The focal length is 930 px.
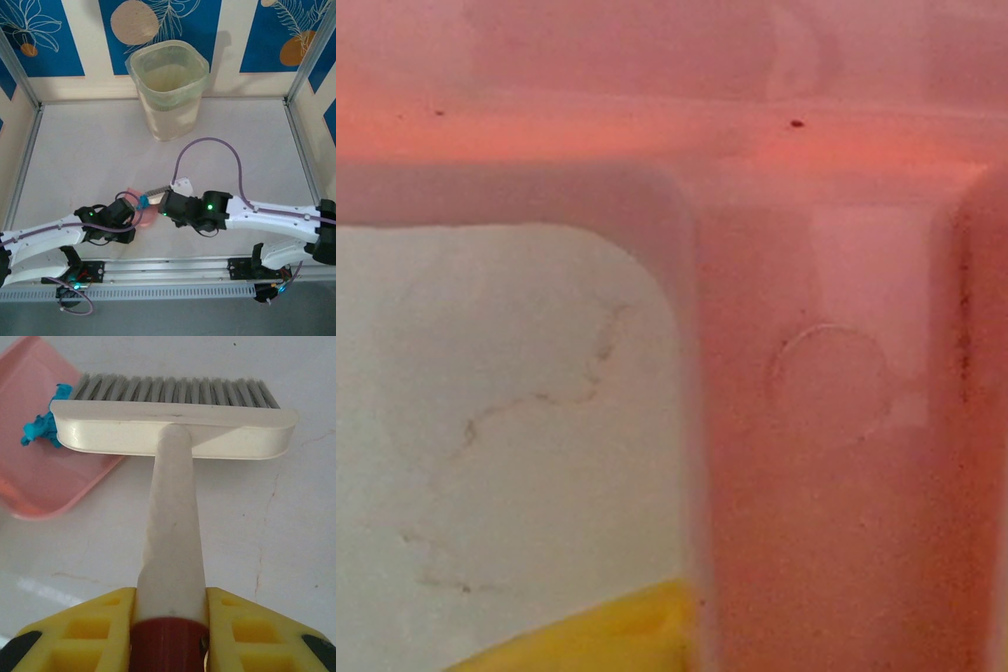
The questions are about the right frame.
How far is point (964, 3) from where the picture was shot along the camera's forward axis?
91mm

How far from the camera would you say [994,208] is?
6.3 cm

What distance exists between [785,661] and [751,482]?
0.01 m

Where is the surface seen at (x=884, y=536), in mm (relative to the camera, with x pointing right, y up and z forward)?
(16, -16, 71)

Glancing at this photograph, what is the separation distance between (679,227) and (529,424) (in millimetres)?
45

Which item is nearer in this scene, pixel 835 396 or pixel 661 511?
pixel 835 396

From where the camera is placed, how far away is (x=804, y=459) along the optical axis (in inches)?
2.73

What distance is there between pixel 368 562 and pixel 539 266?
36 millimetres

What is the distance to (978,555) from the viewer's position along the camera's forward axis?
70 mm

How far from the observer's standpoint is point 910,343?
67 mm

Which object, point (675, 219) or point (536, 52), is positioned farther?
point (536, 52)

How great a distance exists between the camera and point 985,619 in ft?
0.23

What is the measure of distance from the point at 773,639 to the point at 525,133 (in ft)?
0.17

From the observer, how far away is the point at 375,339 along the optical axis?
0.323 ft

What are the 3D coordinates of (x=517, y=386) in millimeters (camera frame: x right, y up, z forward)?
(-16, -5, 100)

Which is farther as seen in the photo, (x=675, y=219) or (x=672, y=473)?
(x=672, y=473)

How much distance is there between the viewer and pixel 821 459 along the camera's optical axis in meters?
0.07

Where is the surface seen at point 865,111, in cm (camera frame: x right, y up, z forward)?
(2.0, 2.3, 9.4)

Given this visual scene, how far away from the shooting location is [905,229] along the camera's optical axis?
0.07 metres
